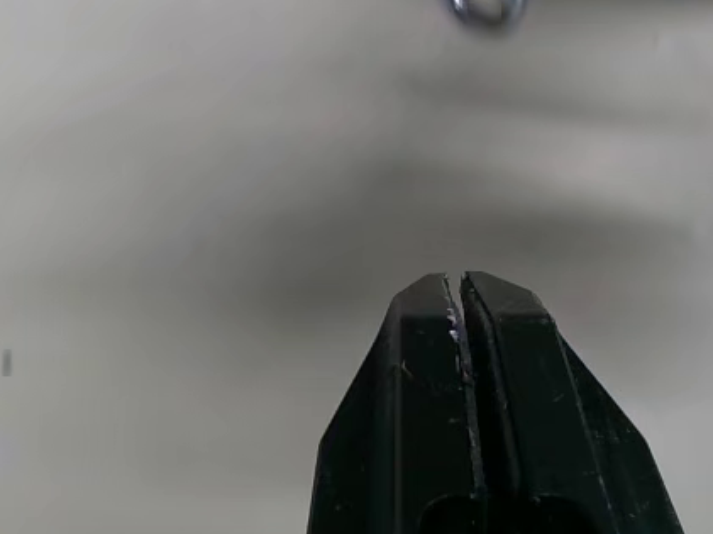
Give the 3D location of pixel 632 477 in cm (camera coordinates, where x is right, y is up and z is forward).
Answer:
(2.6, -2.0, 6.1)

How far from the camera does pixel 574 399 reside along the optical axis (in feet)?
0.214

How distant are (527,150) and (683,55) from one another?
0.088 metres

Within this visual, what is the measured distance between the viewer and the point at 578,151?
0.219 meters

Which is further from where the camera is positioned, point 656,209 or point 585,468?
point 656,209

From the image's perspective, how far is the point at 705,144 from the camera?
0.224 meters

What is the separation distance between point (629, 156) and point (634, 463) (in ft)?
0.590

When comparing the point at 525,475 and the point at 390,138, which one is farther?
the point at 390,138

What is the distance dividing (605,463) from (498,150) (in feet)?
0.556

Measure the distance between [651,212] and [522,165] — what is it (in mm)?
43

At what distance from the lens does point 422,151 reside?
21.8 centimetres

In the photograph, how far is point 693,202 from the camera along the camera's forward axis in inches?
8.24

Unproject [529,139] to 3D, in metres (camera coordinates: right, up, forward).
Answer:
(0.059, 0.043, 0.221)

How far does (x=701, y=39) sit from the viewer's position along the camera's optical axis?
0.838ft

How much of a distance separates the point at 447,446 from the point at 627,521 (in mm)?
17

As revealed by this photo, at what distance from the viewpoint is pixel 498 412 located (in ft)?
0.213

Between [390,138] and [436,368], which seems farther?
[390,138]

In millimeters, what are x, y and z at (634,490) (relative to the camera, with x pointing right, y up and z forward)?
(25, -20, 60)

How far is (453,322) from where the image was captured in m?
0.076

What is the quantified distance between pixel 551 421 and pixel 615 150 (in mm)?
180

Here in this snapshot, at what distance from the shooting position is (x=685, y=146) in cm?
22.3
